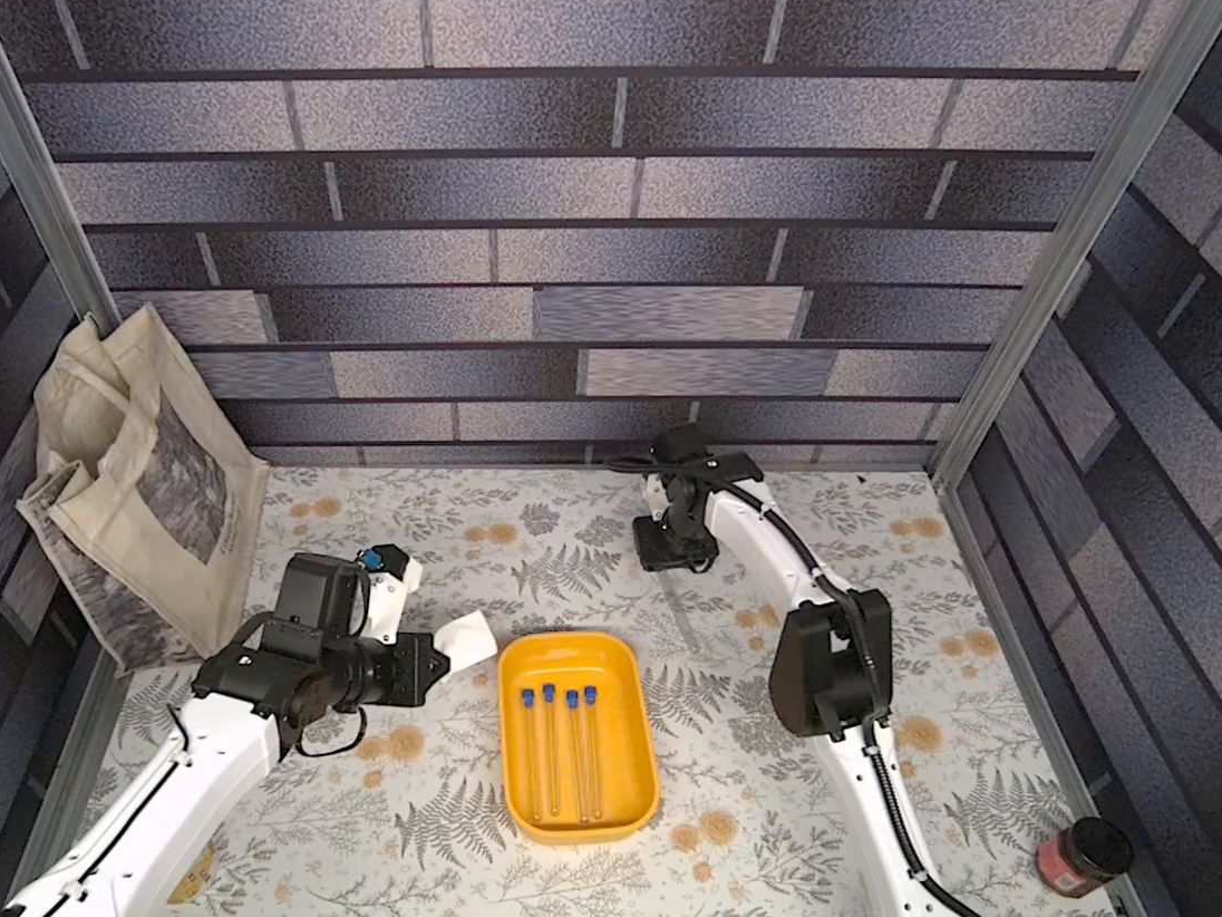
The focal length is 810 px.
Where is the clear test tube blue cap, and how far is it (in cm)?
(527, 695), 98.8 cm
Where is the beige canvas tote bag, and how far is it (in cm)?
(146, 502), 92.3 cm
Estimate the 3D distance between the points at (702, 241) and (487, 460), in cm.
45.6
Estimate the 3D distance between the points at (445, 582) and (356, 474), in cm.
25.5
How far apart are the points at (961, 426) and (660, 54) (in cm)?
69.6
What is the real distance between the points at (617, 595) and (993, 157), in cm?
67.1
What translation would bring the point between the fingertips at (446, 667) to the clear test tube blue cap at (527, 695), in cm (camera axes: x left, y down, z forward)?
-8.5, 5.9, 16.5
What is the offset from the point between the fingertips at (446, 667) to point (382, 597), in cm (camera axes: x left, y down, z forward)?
5.3, -7.6, -7.3
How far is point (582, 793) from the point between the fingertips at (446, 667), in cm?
22.6
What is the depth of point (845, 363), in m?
1.14
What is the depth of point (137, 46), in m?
0.82
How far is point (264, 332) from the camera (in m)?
1.09
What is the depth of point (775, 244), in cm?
100.6
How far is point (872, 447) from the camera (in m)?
1.26
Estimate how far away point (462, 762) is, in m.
0.94
